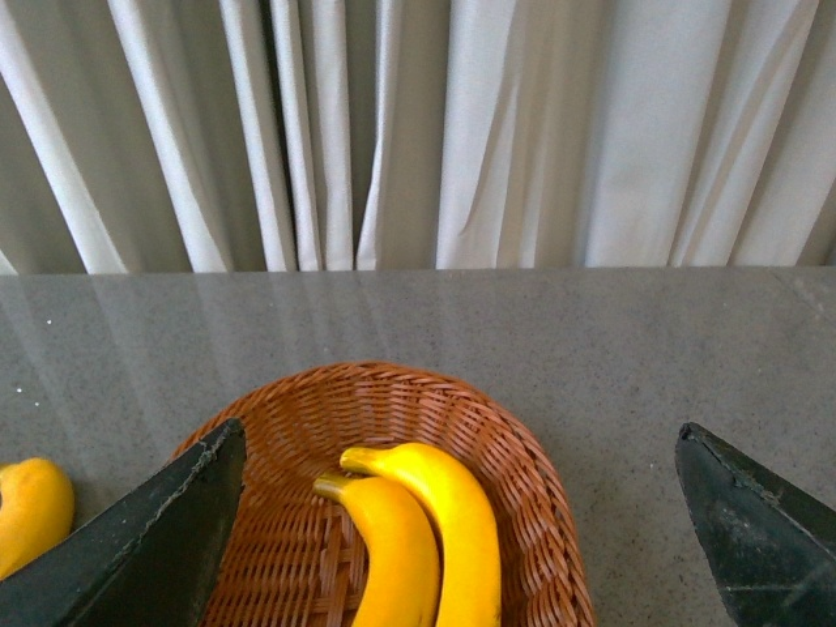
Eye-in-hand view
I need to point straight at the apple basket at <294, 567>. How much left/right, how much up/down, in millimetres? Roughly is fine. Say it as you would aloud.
left eighty-two millimetres and down two hundred twelve millimetres

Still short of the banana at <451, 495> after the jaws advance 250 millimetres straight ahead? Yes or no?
no

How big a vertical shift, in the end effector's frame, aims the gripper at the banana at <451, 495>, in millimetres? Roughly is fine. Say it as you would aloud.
down one hundred seventy-two millimetres

